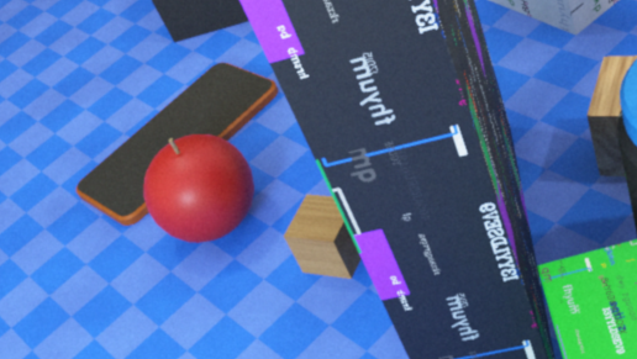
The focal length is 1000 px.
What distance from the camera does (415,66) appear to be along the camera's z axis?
12.07 inches

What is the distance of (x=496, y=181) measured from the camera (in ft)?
1.202

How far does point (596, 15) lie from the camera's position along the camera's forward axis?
624mm

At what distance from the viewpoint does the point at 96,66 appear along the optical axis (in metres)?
0.793

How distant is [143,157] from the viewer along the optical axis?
2.199 ft

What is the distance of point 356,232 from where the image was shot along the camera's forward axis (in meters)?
0.357

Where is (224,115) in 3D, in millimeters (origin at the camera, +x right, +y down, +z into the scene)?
(-63, -43, 673)

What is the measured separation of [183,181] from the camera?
1.840 feet

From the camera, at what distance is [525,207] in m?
0.526

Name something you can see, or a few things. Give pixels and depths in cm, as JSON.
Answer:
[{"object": "cube", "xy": [322, 239], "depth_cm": 52.4}, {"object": "phone", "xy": [187, 114], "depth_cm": 68.9}]
